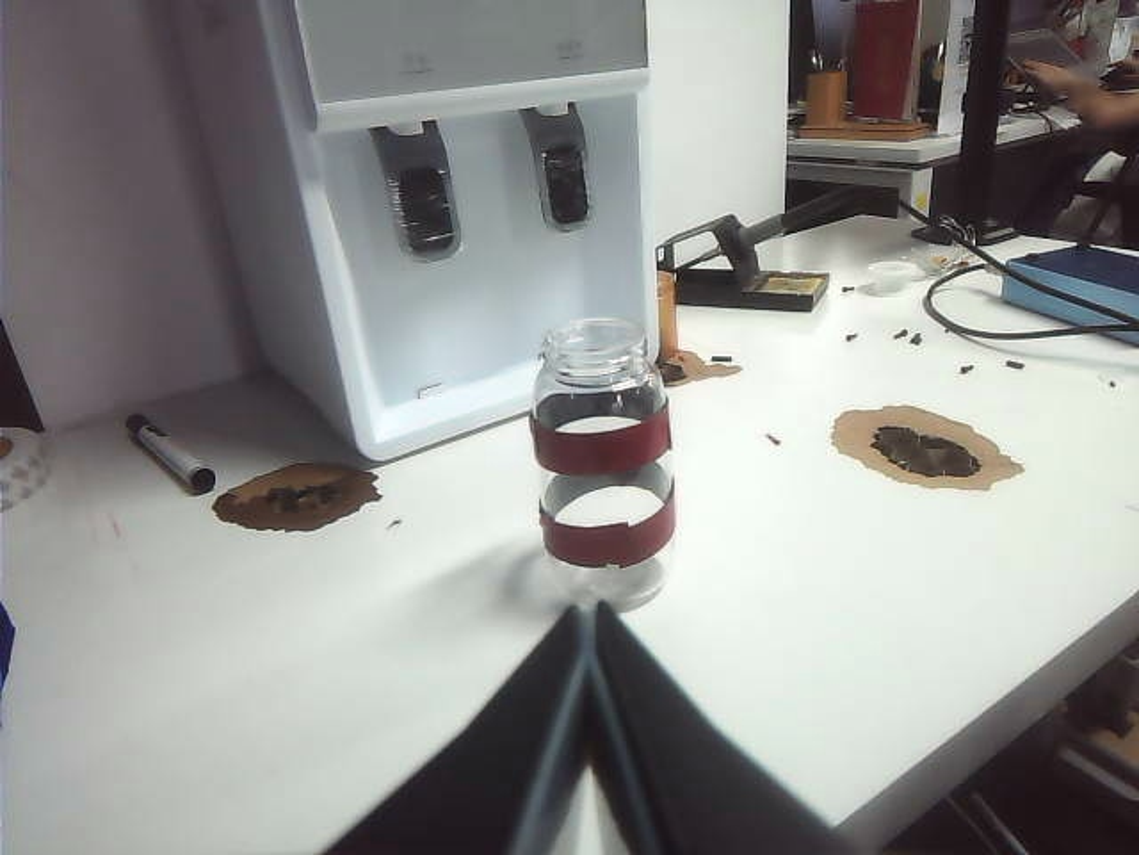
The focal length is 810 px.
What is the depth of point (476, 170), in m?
0.52
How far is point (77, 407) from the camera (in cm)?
69.0
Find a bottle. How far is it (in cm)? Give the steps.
Location: (598, 417)
Opposite edges: (542, 468), (670, 460)
Apparent size = sqrt((670 - 542)^2 + (468 - 460)^2) = 128 px
Physical size ≈ 5.8 cm
Depth = focal length * physical size / apparent size = 810 * 5.8 / 128 = 36.7 cm
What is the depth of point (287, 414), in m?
0.66
